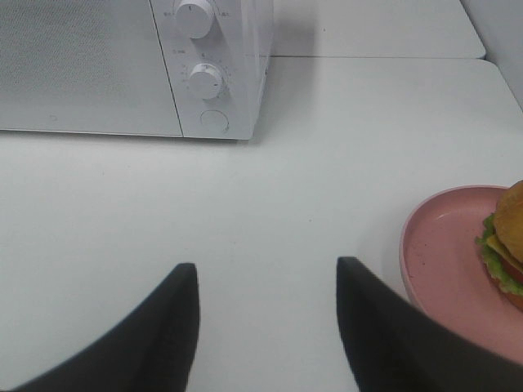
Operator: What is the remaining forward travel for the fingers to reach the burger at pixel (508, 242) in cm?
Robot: 20.4 cm
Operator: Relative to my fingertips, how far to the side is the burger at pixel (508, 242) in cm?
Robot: right: 21.4 cm
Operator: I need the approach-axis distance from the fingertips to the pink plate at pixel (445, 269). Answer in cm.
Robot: 23.8 cm
